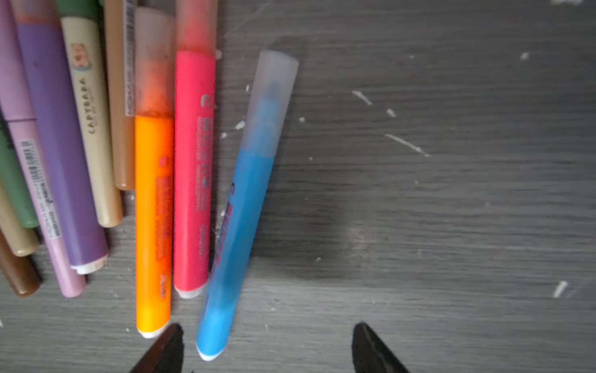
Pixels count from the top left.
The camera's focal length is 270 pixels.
The blue pen at [241, 209] has a depth from the camera of 4.3 inches.
Measured from the camera, the frosted cap at [273, 100] is 4.0 inches away.
Compared with the orange pen at [153, 222], the surface at [309, 285] is farther from the lens by 0.9 inches.
Of the surface at [209, 3] and the surface at [53, 342], nearest the camera position is the surface at [209, 3].
The direct distance between the blue pen at [241, 209] and the frosted cap at [273, 100] works out to 1.7 inches.
The surface at [484, 209] lies at a distance from the orange pen at [153, 222] of about 5.5 inches.
The distance between the lens and the surface at [93, 222] is 4.4 inches.
The straight-line distance between the surface at [433, 360] and the surface at [53, 342] is 7.9 inches.
